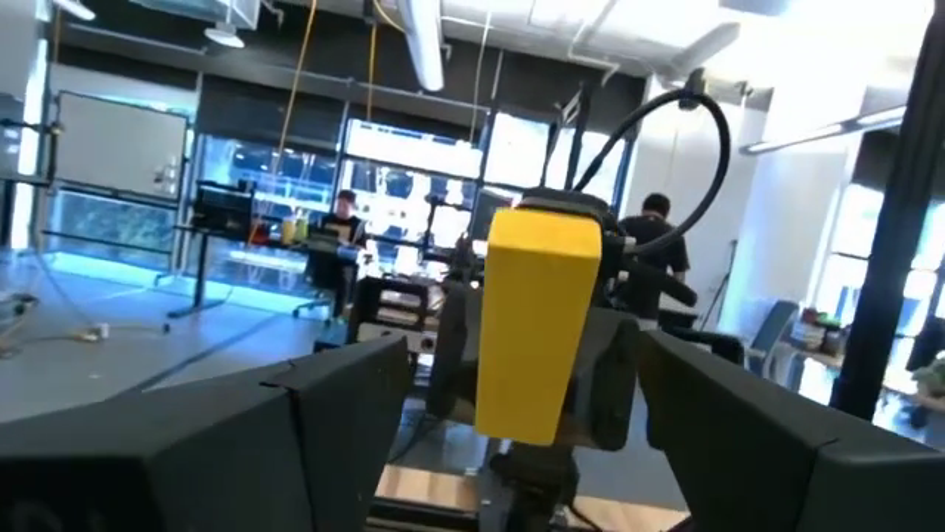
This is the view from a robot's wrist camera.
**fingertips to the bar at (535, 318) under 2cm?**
Yes.

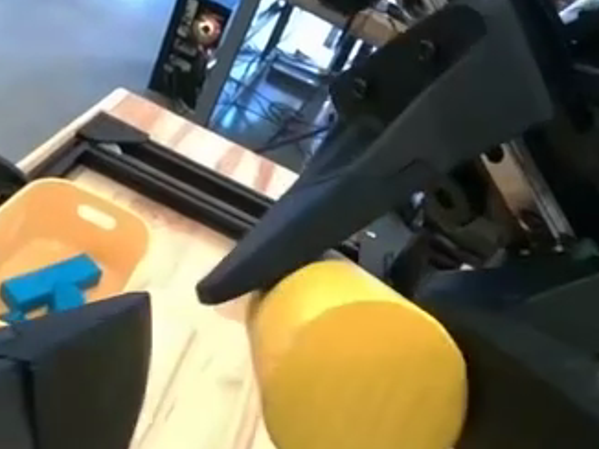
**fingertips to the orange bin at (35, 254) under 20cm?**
No.

